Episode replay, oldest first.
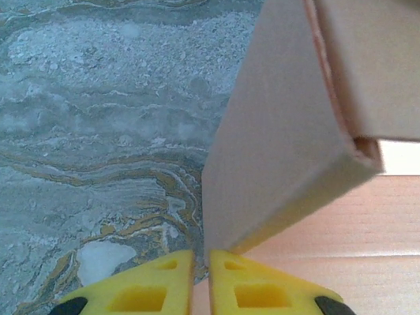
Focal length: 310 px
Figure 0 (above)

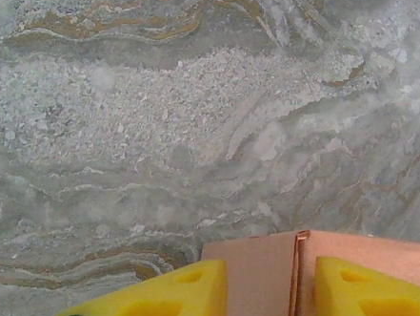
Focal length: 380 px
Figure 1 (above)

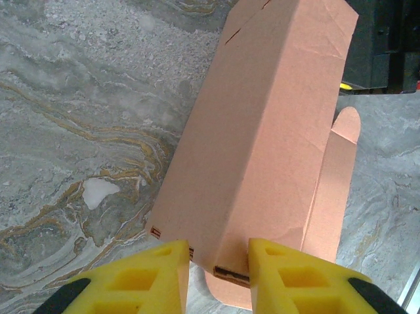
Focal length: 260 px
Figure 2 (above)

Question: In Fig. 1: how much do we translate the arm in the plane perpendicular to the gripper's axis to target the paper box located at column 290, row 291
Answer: right 0.005m, down 0.004m

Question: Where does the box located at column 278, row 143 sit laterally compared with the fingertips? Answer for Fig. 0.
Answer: right 0.015m

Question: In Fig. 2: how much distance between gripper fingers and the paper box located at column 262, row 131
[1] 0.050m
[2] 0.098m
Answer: [1]

